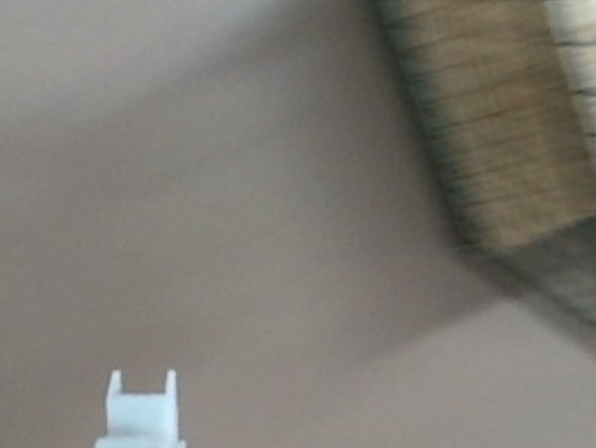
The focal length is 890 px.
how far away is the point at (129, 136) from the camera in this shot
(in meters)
The depth is 0.383 meters.
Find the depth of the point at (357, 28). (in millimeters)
Approximately 391 millimeters.
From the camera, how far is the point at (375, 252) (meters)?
Somewhere near 0.421 meters.
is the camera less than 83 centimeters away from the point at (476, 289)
yes
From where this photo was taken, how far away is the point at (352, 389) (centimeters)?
Roughly 43.8 centimeters.
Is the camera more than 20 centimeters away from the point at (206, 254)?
yes
